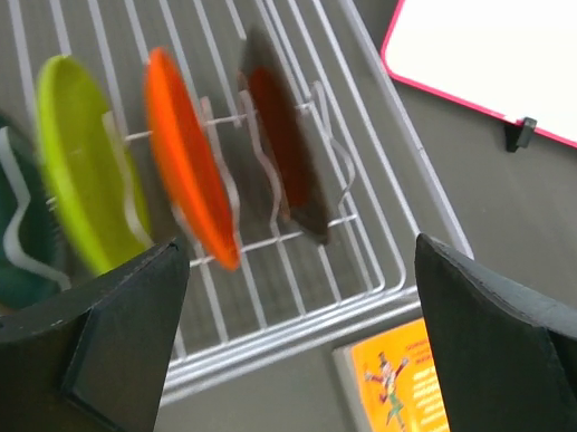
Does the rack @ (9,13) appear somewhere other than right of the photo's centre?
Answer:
yes
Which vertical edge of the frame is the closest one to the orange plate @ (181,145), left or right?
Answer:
left
